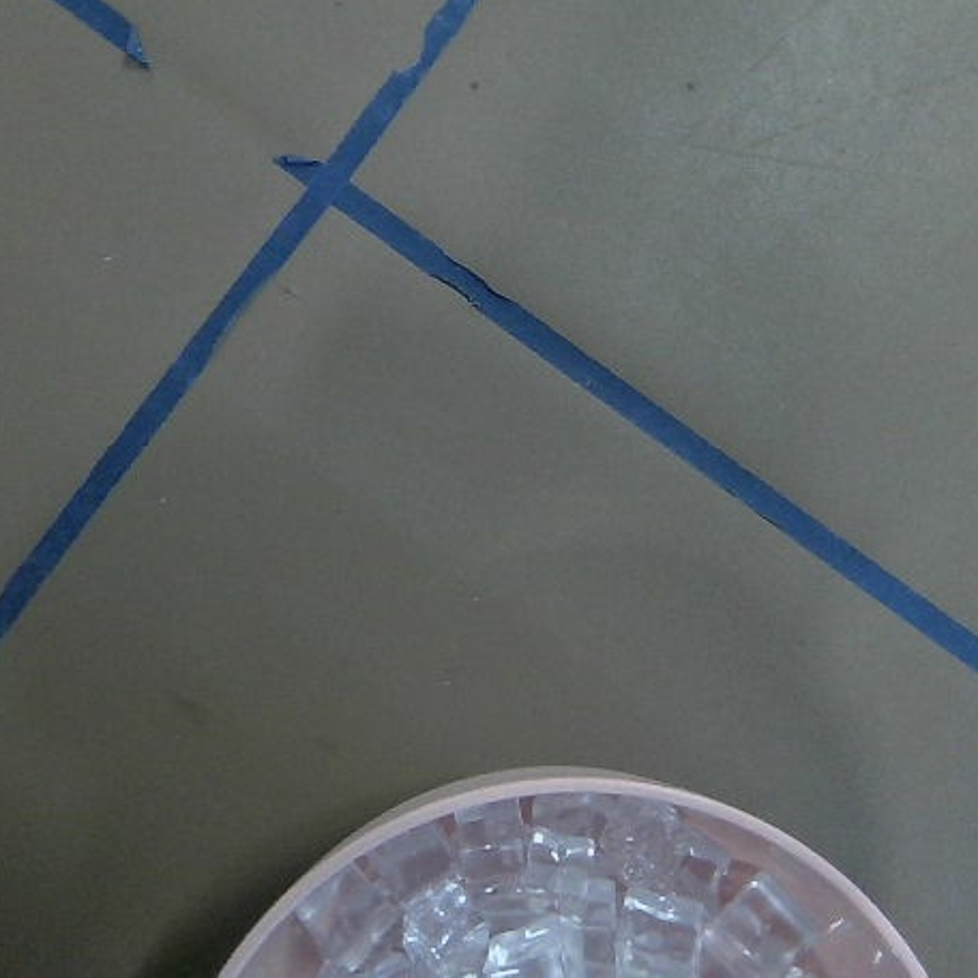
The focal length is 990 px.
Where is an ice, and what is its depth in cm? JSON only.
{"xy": [659, 925], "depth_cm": 28.4}
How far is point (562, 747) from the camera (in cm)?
34.0
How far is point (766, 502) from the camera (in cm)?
34.3
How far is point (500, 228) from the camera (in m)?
0.343
